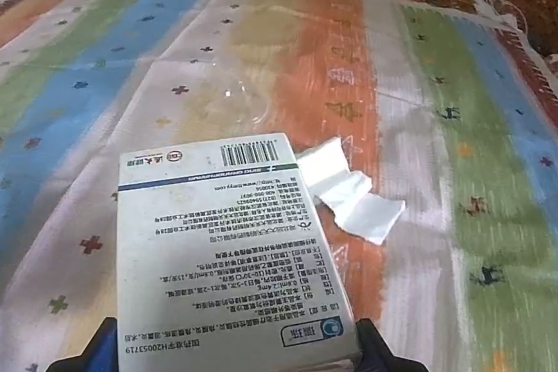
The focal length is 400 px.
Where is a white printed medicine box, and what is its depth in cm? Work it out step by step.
Position in the image: (228, 285)
Edges: (117, 274), (329, 252)
Span in pixels = √((329 − 117)² + (274 − 252)²) = 213 px
Physical span ≈ 6.8 cm
Distance = focal length × physical span ÷ span in pixels = 400 × 6.8 ÷ 213 = 12.8 cm
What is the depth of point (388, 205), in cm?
33.8
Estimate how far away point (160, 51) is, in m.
0.52
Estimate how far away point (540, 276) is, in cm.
28.0
